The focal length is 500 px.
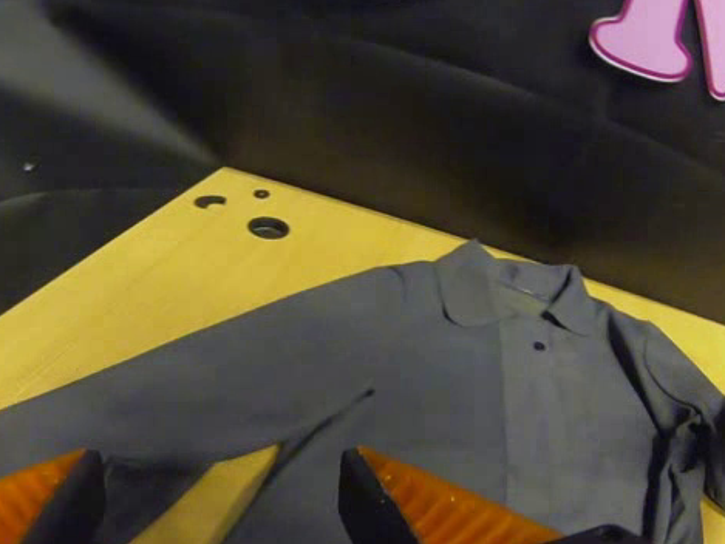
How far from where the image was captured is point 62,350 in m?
0.375

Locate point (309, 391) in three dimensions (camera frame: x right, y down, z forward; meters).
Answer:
(-0.039, 0.110, 0.389)

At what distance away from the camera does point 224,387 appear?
1.215 ft

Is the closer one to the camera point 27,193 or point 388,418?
point 388,418

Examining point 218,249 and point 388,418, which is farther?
point 218,249

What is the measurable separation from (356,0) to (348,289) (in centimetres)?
35.4

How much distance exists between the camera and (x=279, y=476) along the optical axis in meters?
0.315

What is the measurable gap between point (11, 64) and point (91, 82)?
12.7 centimetres

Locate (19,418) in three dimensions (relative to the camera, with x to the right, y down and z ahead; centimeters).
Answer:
(-23.8, 12.8, 28.0)

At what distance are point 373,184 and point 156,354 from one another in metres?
0.393

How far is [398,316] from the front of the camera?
1.628 feet

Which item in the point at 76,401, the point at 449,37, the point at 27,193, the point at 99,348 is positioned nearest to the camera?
the point at 76,401

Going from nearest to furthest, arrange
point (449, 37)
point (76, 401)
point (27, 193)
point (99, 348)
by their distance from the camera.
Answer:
point (76, 401)
point (99, 348)
point (449, 37)
point (27, 193)

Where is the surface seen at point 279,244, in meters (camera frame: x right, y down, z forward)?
(-0.100, -0.037, 0.591)

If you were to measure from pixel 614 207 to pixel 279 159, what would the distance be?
0.458 meters

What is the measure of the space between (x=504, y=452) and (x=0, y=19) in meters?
0.845

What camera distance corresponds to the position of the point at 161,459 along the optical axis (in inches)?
11.88

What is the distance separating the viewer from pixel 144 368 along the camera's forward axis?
361mm

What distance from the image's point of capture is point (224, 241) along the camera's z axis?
0.576 m

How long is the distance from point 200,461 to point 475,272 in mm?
398

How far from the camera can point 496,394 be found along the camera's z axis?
437 millimetres

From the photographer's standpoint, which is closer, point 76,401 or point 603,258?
point 76,401

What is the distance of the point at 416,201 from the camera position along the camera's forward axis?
2.143 ft
